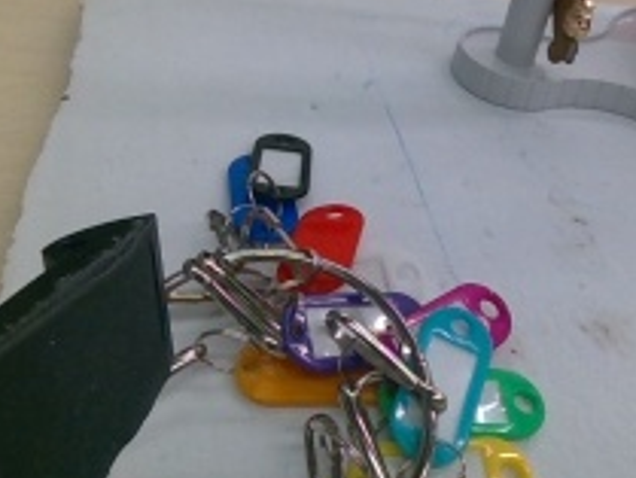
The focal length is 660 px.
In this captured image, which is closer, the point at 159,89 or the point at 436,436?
the point at 436,436

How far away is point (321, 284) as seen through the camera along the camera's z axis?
19.4 cm

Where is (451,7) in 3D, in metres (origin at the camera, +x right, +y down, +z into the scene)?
(0.080, -0.138, 0.380)

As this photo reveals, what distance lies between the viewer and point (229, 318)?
0.199 metres

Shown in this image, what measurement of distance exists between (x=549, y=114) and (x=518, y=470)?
19.1cm

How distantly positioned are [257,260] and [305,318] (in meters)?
0.023

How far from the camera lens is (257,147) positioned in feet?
0.844

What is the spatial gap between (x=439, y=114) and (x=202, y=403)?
0.174 metres

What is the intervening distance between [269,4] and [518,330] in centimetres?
23.1

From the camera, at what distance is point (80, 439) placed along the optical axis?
73 millimetres

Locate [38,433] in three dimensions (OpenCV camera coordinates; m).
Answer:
(-0.025, 0.018, 0.065)

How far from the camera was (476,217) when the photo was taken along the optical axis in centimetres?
24.7

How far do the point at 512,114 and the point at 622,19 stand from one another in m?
0.128

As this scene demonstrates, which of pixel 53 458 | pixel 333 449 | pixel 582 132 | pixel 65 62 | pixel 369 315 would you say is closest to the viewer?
pixel 53 458

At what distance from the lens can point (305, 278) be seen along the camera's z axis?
19.4 centimetres

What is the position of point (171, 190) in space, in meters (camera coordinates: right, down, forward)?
(-0.050, -0.017, 0.242)

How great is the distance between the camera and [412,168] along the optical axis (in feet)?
0.868

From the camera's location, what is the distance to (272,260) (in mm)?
195

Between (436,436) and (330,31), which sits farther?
(330,31)

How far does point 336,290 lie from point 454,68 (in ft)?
0.558

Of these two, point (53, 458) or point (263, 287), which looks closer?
point (53, 458)

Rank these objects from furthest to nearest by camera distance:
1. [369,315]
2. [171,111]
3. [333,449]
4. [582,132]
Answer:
[582,132] > [171,111] > [369,315] > [333,449]

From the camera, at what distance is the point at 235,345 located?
18.7 cm
